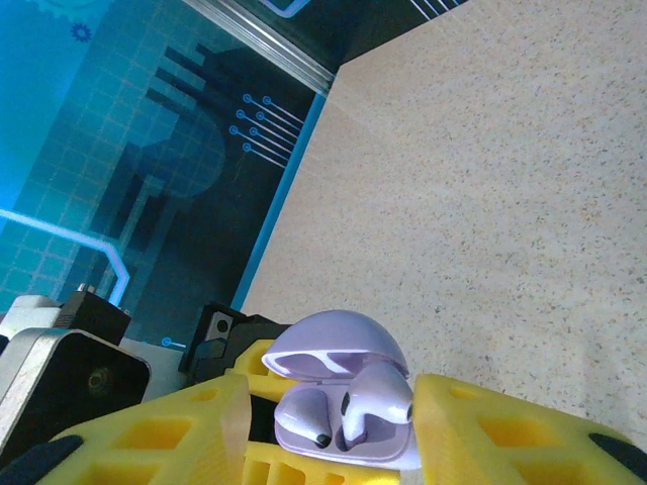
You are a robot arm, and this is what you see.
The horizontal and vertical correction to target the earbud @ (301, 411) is 8 mm to the left and 18 mm down.
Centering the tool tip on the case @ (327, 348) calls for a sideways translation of 1 mm to the left.
